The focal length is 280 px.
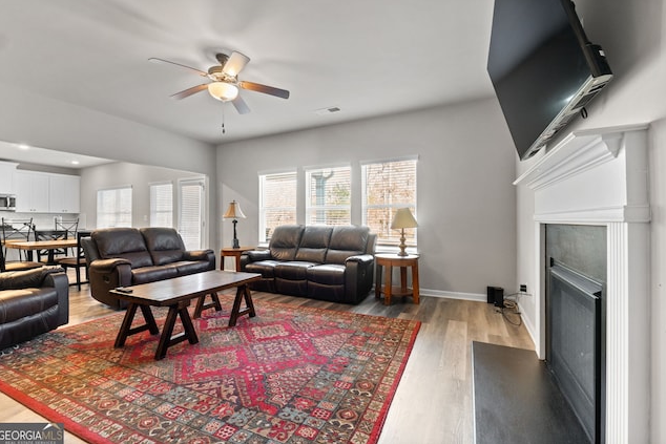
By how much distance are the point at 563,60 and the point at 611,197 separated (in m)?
0.59

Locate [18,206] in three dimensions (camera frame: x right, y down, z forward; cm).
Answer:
(-791, -40, 712)

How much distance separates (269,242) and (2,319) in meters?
3.27

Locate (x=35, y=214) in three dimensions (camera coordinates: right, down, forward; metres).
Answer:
(-8.03, -0.20, 7.63)

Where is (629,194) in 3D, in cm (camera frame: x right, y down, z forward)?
(100, -9, 96)

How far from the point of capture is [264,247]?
5494 mm

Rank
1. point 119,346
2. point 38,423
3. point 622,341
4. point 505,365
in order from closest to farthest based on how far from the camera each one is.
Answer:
point 622,341 → point 38,423 → point 505,365 → point 119,346

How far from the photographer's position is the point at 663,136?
0.88m

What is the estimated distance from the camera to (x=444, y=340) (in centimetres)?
253

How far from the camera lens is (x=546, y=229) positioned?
6.87 ft

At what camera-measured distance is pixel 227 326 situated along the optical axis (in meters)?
2.86

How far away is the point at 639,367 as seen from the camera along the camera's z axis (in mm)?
956

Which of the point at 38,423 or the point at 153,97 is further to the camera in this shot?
the point at 153,97

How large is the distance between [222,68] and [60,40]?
1.39 meters

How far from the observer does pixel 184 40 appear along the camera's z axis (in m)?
2.49

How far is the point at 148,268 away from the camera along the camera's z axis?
390 centimetres

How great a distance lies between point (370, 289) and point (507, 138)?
2711 millimetres

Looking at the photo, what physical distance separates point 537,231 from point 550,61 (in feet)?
4.52

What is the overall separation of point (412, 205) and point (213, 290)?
2966mm

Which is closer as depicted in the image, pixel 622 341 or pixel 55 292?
pixel 622 341

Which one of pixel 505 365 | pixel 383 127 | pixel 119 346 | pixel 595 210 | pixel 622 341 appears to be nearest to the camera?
pixel 622 341

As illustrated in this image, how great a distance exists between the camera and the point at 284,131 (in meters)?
5.18

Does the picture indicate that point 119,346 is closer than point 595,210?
No
